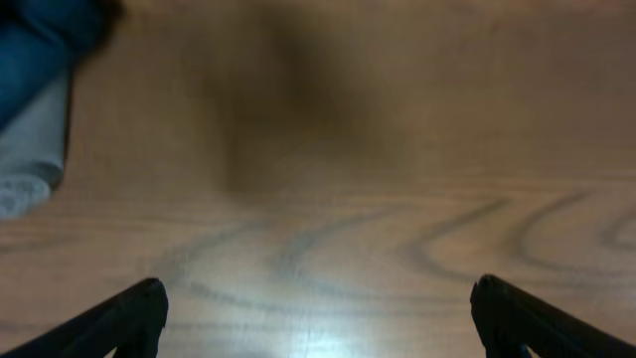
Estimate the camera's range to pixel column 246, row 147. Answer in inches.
around 10.5 in

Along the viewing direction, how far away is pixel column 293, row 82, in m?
around 0.277 m

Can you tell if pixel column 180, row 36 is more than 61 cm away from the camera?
no

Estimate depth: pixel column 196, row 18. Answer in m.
around 0.270 m

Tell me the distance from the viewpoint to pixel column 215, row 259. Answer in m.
around 0.257 m

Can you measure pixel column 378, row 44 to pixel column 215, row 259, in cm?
around 23.2 cm

